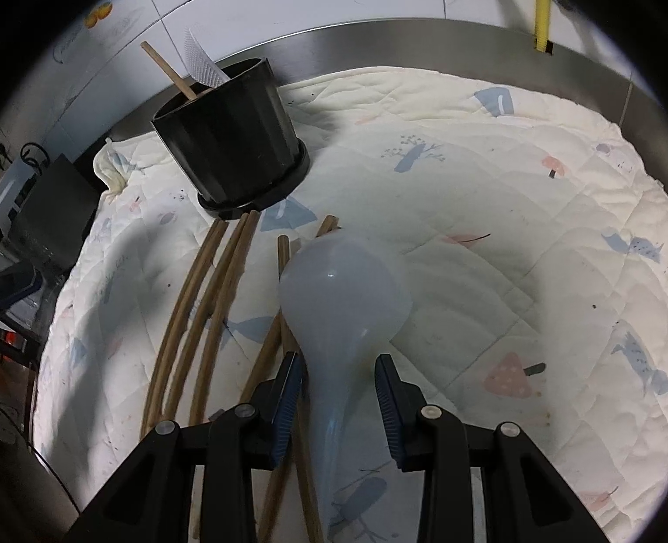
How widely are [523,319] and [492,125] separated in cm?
20.9

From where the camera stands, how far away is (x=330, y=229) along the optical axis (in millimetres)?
182

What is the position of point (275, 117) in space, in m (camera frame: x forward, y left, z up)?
(0.176, 0.044, 0.117)

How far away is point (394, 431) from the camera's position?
0.074m

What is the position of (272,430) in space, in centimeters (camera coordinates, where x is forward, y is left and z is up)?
(6.8, 1.8, -4.7)

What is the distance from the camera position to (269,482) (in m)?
0.104

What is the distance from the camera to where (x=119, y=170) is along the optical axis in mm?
330

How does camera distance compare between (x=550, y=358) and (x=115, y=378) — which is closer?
(x=550, y=358)

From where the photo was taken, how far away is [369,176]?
207 millimetres

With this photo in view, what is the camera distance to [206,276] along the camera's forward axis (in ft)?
0.622

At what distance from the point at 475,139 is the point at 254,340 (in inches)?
9.97

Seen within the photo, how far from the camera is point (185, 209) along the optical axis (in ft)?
0.812

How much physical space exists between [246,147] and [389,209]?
0.113m

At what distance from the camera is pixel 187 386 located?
0.144 meters

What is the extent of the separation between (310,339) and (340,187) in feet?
0.411

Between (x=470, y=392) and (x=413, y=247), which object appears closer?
(x=470, y=392)

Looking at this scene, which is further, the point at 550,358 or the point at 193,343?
the point at 193,343

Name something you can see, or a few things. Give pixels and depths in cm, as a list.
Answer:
- loose chopsticks (204, 310): 17.0 cm
